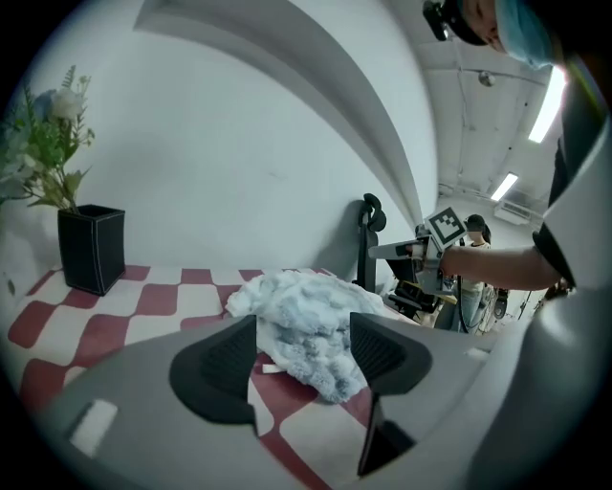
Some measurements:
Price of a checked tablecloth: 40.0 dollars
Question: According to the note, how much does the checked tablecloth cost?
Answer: The checked tablecloth costs 40.0 dollars.

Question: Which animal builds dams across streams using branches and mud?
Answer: The beaver

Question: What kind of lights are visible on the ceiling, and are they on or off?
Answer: They are long, bright strip lights, and they are switched on.

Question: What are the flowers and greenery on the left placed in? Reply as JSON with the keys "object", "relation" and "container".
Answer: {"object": "flowers and greenery", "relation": "in", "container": "black pot"}

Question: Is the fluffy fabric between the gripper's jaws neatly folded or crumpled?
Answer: It is crumpled into a loose heap.

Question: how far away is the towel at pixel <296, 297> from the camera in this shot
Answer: 186 millimeters

